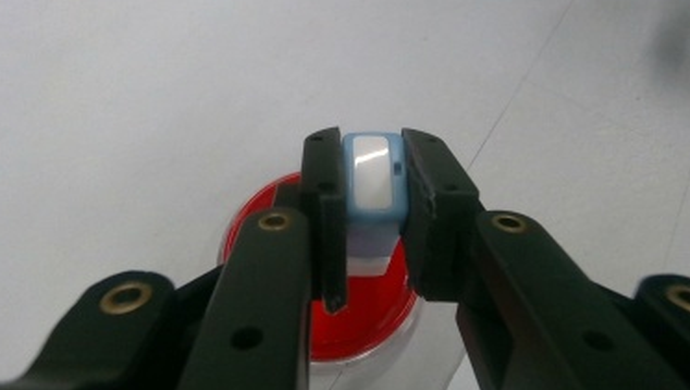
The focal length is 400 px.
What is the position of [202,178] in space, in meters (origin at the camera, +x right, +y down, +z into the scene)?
(-0.065, -0.008, 0.182)

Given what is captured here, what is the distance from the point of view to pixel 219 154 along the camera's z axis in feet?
0.62

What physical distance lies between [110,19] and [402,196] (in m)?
0.22

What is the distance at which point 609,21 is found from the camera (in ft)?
0.83

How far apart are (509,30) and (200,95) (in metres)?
0.18

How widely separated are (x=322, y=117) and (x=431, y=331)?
0.11m

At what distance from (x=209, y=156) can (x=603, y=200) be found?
0.19 m

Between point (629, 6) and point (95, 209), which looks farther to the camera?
point (629, 6)

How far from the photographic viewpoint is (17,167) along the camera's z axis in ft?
0.59

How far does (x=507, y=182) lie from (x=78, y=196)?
19.5 cm

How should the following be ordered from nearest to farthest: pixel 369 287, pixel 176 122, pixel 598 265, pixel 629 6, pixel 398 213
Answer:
pixel 398 213, pixel 369 287, pixel 598 265, pixel 176 122, pixel 629 6

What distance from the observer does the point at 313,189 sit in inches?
3.45

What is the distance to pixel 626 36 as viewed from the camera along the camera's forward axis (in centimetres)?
24.6

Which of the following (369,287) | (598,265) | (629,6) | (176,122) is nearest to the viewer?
(369,287)

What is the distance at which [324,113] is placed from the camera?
20.4 centimetres

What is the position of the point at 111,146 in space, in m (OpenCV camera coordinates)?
(-0.110, -0.023, 0.188)

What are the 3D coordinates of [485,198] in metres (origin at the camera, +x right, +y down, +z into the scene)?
(0.065, 0.002, 0.185)

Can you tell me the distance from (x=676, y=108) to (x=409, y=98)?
14.7 centimetres

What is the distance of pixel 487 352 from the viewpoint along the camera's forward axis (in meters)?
0.07

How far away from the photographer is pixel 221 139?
19.3 cm

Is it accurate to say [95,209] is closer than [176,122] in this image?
Yes

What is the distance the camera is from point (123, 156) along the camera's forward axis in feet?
0.61

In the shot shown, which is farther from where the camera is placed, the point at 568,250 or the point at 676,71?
the point at 676,71
